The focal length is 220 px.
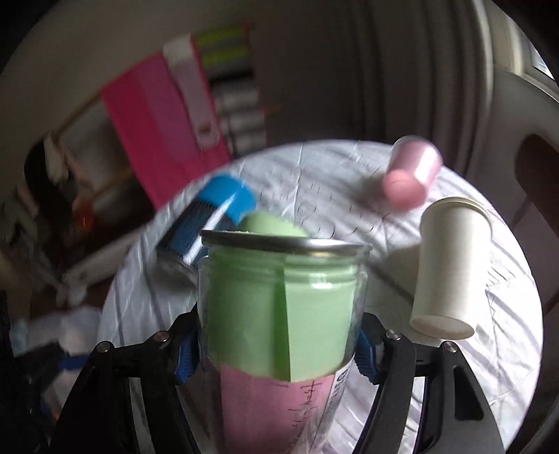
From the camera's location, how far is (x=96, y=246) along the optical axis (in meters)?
1.069

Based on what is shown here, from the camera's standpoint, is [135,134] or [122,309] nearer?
[122,309]

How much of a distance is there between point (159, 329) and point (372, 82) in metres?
1.082

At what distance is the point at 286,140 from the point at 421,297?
3.742 feet

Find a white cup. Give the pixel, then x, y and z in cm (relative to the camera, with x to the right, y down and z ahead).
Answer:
[450, 269], at (11.5, 2.0, 10.7)

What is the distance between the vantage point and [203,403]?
0.131 m

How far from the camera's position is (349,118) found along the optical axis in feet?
3.335

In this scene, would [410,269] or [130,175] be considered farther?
[130,175]

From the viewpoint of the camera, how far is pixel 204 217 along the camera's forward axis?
7.71 inches

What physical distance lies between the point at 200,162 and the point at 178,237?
32.75 inches

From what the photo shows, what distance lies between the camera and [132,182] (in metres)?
1.165

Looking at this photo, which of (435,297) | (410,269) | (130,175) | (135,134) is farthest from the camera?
(130,175)

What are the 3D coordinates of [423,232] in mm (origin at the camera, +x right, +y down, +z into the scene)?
(120, -6, 145)

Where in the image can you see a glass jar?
[280, 314]

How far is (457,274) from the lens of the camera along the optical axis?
4.00 inches

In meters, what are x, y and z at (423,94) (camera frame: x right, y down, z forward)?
(0.496, -0.489, 0.470)

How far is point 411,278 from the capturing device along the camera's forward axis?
0.165 metres

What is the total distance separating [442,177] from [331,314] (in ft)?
1.035

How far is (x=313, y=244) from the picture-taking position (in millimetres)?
60
